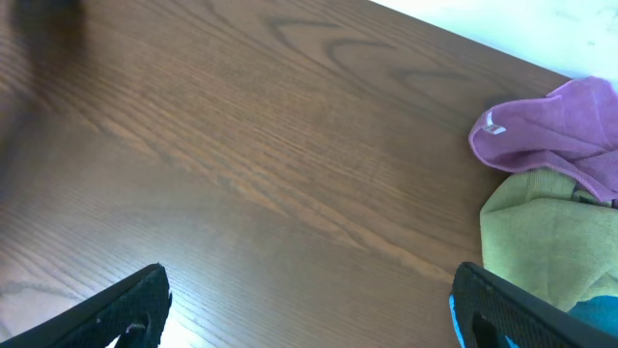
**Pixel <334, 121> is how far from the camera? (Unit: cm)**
42.3 centimetres.

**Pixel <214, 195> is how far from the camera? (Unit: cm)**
39.0 centimetres.

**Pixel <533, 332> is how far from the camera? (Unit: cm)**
6.0 centimetres.

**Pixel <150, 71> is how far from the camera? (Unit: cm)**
43.1 centimetres.

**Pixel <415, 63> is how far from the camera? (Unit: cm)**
45.3 centimetres.

